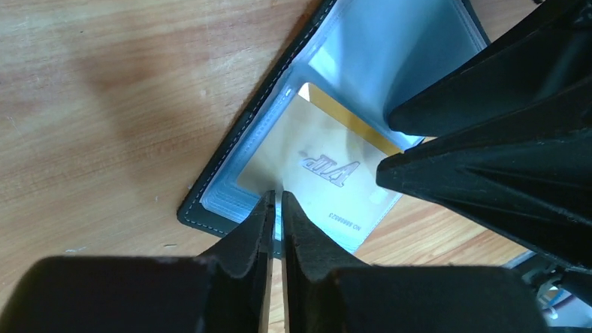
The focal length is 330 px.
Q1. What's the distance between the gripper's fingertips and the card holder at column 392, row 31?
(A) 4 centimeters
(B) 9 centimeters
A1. (B)

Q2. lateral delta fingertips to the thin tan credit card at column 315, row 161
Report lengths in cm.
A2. 2 centimeters right.

